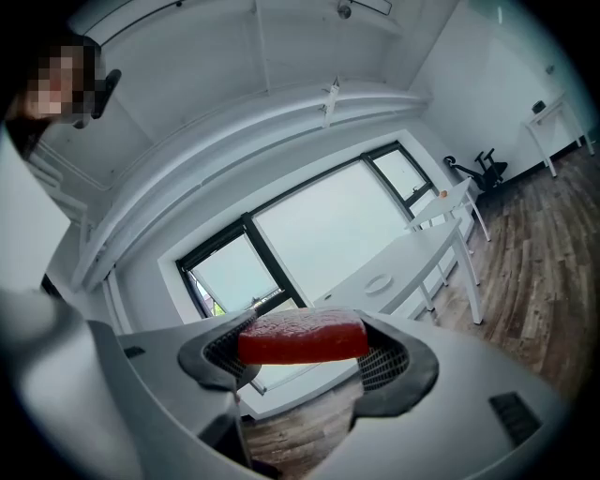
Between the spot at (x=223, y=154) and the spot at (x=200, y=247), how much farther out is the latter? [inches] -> around 15.5 inches
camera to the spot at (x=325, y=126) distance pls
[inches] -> around 42.0 inches
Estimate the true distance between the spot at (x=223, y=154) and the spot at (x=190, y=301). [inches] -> around 50.5 inches
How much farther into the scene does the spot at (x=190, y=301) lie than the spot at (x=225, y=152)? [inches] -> around 9.3 inches
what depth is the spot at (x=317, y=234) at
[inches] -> around 54.4 inches
